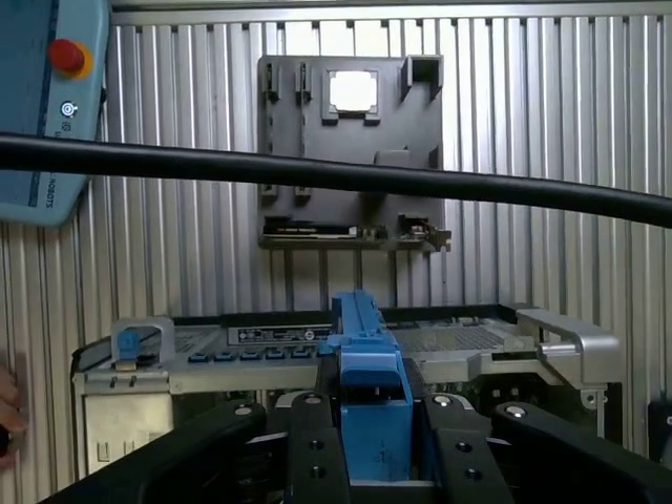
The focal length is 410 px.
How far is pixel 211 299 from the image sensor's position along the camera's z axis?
0.472 metres

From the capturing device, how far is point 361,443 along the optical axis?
116 millimetres

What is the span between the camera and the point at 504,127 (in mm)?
472

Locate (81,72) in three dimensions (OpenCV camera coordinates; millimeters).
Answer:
(-262, -189, 420)

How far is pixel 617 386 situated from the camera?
0.311m

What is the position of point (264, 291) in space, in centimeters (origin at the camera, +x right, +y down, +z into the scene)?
(-8.2, 4.0, 47.3)

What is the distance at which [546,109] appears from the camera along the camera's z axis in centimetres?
47.3

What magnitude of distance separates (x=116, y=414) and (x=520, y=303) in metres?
0.411

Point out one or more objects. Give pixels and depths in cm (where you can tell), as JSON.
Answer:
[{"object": "red button", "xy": [64, 56], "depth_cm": 40.4}, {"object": "pale blue handset", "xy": [42, 104], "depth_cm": 43.0}, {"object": "black cable", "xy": [315, 168]}]

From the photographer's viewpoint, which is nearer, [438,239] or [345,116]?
[438,239]

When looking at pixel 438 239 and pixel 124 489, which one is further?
pixel 438 239

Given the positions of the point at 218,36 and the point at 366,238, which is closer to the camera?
the point at 366,238

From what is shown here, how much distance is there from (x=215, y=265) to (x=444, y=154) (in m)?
0.290

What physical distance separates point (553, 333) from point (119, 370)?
1.164ft

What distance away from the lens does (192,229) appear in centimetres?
46.8

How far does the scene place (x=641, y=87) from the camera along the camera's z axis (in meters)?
0.476

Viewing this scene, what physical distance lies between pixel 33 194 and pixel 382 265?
0.384 meters

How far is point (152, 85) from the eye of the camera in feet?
1.513
